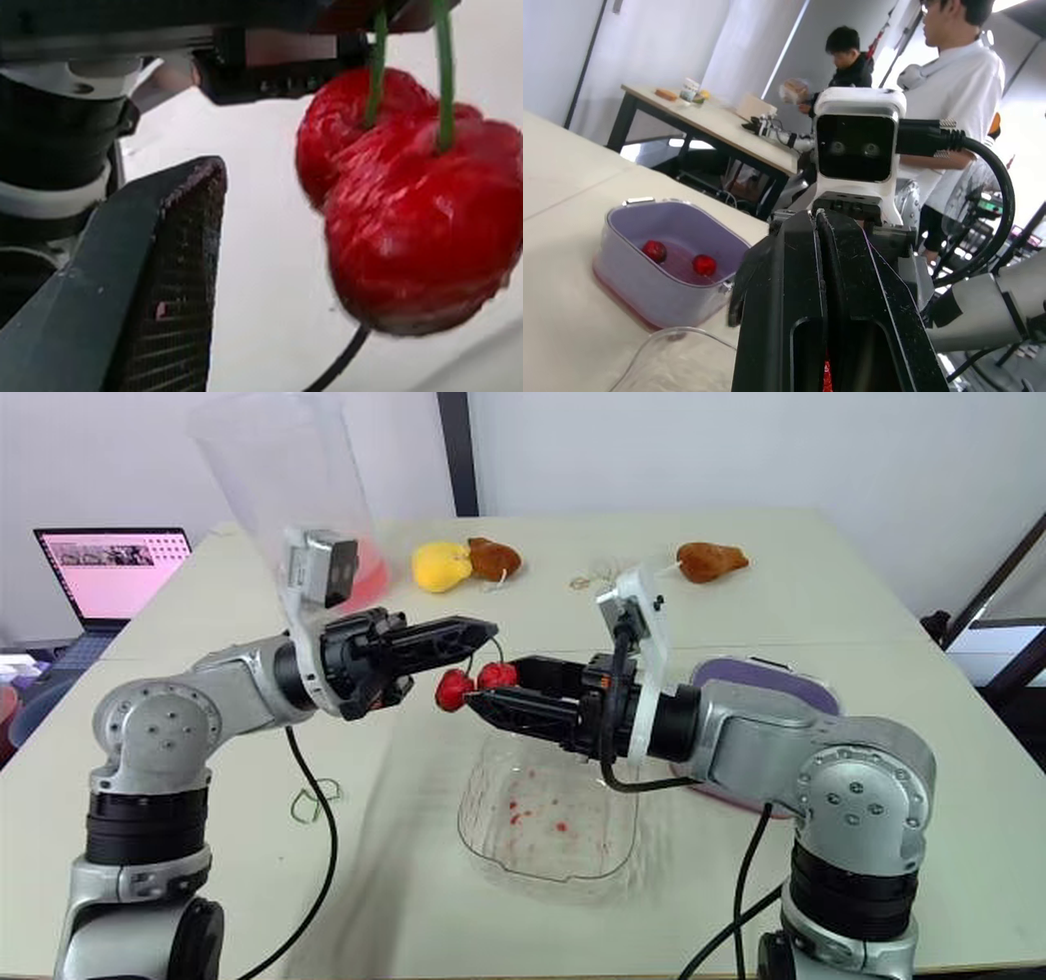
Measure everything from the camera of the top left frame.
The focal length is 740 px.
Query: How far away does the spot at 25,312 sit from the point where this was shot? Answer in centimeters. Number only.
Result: 7.0
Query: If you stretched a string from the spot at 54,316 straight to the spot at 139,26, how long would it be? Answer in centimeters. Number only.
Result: 9.1
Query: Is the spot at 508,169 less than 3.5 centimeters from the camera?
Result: no
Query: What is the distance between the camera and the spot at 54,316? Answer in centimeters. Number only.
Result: 6.8
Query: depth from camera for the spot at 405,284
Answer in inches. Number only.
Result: 3.1
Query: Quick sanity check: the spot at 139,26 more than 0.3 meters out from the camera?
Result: no
